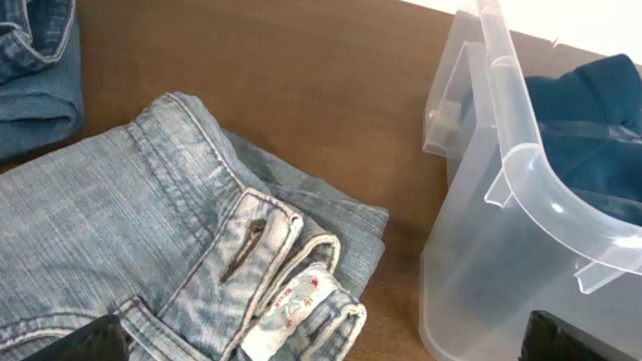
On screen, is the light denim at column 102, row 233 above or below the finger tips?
Above.
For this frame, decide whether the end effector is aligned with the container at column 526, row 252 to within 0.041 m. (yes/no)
No.
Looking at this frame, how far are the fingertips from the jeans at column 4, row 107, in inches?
Roughly 9.7 in.
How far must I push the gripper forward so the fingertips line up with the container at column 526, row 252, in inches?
Roughly 2.1 in.
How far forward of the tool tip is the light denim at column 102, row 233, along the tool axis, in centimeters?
Roughly 9.1 cm.
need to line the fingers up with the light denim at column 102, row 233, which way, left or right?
Left.
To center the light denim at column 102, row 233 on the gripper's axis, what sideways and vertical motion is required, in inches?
4.1 in to the left, 1.2 in down.
